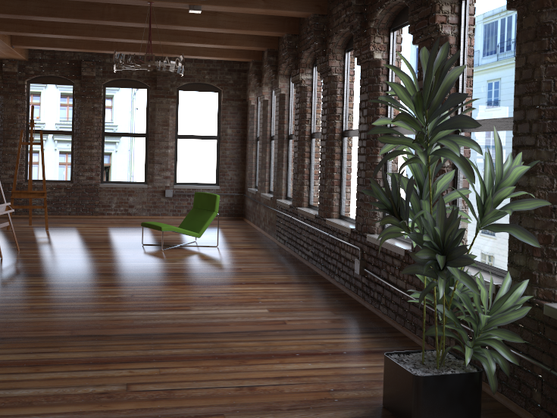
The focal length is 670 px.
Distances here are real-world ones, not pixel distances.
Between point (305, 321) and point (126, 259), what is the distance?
3635 millimetres

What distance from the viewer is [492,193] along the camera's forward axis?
3.49 m

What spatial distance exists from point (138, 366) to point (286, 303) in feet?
7.39

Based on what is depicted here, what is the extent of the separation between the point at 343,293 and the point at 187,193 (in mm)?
7466

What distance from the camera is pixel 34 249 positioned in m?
9.37

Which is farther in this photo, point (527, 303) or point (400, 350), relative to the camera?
point (400, 350)

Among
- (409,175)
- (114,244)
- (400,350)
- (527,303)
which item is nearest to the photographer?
(527,303)

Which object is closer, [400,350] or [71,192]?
[400,350]

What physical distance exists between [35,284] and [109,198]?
6.73m

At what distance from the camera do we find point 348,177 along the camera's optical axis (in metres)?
7.75

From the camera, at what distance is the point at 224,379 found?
173 inches

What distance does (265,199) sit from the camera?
11.9m

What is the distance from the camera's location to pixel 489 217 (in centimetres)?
353

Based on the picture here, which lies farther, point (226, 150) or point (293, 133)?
point (226, 150)

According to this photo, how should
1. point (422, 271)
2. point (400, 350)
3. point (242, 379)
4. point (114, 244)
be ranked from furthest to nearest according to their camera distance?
1. point (114, 244)
2. point (400, 350)
3. point (242, 379)
4. point (422, 271)

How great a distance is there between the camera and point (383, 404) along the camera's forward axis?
399 centimetres

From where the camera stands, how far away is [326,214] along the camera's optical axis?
319 inches

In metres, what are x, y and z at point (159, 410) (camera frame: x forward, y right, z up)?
(3.87, -0.67, -1.13)

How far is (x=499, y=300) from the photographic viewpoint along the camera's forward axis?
3.70 m

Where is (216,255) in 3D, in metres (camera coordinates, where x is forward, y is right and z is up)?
(9.38, -0.86, -0.64)

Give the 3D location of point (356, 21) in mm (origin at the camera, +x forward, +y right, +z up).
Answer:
(6501, 769, 1843)

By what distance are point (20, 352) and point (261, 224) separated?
298 inches

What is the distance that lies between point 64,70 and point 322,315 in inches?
365
